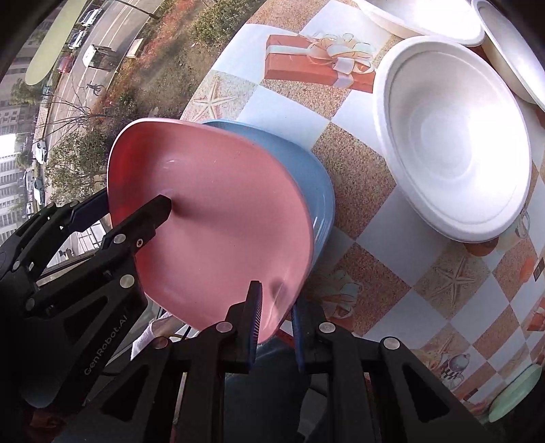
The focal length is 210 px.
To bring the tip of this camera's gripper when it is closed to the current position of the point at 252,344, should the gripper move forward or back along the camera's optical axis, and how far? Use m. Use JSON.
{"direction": "back", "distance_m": 0.058}

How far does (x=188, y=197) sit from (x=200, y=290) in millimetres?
72

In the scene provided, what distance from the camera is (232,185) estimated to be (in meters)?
0.121

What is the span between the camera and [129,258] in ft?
0.321

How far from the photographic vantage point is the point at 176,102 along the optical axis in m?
1.002

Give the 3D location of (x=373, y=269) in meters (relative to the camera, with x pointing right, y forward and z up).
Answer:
(0.077, 0.150, -0.028)

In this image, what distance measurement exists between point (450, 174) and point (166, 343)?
20.1cm

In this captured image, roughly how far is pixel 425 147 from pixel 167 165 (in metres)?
0.188

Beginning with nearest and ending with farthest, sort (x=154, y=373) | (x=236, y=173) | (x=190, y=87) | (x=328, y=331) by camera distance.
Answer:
(x=154, y=373)
(x=328, y=331)
(x=236, y=173)
(x=190, y=87)

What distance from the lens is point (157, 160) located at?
0.128 m

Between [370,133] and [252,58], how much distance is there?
0.388ft

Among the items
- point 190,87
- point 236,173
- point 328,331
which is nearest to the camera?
point 328,331

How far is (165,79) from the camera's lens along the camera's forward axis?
0.986 m

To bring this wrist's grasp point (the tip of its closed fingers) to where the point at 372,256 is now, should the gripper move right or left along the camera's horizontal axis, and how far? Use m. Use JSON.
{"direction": "right", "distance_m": 0.073}

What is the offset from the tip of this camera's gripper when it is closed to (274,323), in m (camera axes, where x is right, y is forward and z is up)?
(-0.001, -0.010, -0.019)

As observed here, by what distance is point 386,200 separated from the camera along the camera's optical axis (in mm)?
136

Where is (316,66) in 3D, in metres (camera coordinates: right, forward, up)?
(0.033, 0.124, 0.130)

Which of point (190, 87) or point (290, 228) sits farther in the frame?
point (190, 87)

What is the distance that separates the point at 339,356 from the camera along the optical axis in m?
0.060

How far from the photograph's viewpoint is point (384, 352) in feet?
0.200

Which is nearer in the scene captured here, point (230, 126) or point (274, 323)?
point (274, 323)

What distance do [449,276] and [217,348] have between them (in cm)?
17.9

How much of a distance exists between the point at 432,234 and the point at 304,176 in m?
0.109

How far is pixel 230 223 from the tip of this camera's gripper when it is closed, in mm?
52

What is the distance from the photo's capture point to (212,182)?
12.5 cm

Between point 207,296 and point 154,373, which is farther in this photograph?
point 207,296

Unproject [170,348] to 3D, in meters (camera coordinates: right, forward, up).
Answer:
(-0.039, 0.063, -0.043)
